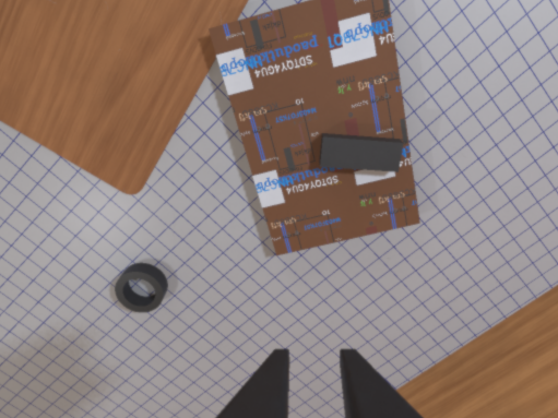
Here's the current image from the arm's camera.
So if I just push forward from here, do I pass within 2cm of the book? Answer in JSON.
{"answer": false}
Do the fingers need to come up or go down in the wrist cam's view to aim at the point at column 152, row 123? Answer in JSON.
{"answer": "up"}
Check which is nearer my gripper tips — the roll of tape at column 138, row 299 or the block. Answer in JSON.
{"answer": "block"}
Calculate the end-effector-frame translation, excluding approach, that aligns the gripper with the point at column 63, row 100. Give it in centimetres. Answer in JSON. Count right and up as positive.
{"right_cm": -20, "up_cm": 3}
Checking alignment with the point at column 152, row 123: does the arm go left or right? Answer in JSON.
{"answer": "left"}
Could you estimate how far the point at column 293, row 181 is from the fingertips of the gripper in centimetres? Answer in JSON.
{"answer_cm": 28}
